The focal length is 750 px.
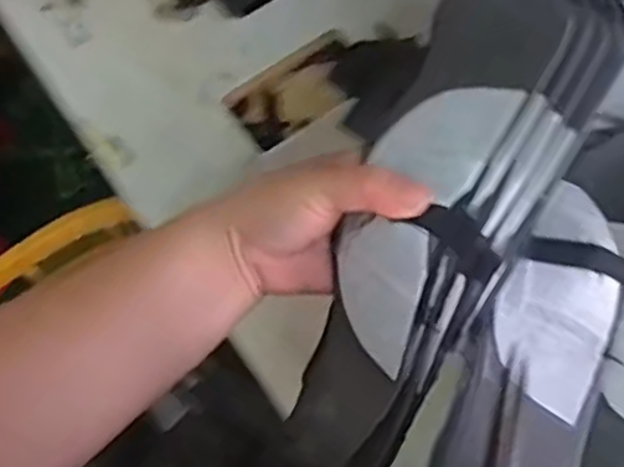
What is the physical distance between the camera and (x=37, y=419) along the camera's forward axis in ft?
1.193

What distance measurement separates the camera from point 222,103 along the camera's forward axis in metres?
0.707

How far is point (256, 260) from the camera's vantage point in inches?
15.13

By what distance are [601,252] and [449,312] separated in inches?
3.29

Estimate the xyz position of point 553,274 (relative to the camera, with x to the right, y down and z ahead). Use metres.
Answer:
(0.119, 0.020, 0.364)

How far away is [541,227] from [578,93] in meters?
0.068

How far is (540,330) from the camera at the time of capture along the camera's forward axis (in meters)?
0.362

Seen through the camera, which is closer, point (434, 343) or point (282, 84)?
point (434, 343)

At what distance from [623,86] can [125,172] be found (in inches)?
17.02

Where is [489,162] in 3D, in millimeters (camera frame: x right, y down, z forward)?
(83, -33, 344)

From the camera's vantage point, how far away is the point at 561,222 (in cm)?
36.7

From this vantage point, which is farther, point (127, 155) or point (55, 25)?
point (55, 25)

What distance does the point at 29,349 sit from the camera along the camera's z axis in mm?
361

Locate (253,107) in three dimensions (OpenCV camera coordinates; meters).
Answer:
(-0.055, -0.121, 0.712)

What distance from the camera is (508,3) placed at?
1.266 ft

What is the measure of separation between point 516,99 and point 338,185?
9.6 centimetres

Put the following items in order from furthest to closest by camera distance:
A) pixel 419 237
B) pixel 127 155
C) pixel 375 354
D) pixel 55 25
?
pixel 55 25 → pixel 127 155 → pixel 375 354 → pixel 419 237

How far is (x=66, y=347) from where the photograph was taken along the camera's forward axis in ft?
1.203

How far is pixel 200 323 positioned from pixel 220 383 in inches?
21.66

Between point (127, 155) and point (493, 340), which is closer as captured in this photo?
point (493, 340)

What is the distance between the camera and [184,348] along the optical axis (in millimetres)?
391

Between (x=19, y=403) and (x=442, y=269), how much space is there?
0.668 ft

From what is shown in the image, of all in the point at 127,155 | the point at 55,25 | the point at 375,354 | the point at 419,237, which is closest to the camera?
the point at 419,237
